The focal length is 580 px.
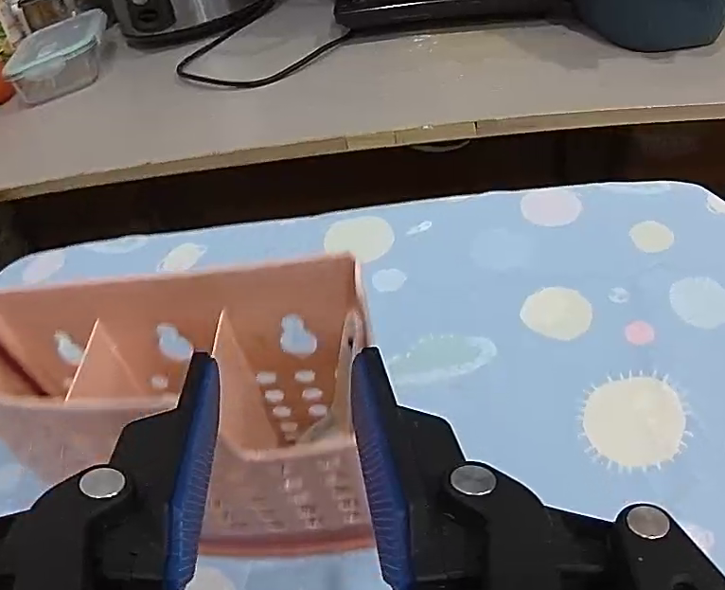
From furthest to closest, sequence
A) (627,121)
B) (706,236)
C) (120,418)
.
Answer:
(627,121) > (706,236) > (120,418)

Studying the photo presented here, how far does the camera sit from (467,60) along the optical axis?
1.868ft

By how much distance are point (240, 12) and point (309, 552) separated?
70.9 cm

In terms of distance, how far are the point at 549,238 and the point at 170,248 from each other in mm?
305

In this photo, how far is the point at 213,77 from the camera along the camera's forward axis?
636mm

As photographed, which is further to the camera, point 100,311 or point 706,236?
point 706,236

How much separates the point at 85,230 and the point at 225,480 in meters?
0.56

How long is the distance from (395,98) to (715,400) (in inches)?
15.14

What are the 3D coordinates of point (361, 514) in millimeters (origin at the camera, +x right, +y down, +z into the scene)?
(2, 102, 259)

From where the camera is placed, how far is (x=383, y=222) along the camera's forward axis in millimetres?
454

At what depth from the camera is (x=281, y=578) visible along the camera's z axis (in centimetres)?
27.1

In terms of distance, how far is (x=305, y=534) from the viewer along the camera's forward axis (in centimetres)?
26.9

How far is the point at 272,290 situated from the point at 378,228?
0.757ft

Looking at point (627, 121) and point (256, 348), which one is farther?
point (627, 121)

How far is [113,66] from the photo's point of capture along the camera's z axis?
733 mm

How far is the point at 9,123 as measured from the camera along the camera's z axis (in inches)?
26.14

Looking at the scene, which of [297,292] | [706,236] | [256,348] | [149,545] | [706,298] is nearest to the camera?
[149,545]

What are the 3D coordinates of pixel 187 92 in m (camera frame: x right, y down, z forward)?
(-0.196, -0.228, 0.615)

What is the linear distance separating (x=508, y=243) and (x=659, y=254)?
113 mm

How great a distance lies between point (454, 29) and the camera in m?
0.63

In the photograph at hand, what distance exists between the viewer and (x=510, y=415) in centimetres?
31.9

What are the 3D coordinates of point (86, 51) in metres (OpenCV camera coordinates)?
(-0.360, -0.317, 0.663)

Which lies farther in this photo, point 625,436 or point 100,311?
point 625,436
